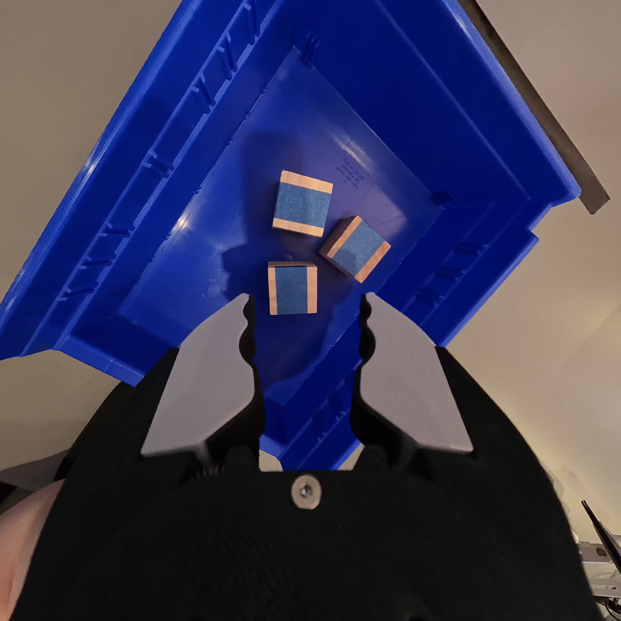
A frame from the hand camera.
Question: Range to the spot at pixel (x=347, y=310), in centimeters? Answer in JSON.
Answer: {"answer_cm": 26.4}

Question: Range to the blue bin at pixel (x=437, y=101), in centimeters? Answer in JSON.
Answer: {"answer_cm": 16.3}

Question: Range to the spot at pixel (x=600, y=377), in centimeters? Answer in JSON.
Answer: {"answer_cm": 39.1}

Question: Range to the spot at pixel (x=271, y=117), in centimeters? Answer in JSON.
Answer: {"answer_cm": 20.7}

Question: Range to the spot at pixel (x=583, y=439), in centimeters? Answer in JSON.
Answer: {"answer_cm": 42.4}

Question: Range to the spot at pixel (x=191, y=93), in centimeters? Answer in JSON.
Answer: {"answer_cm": 13.6}

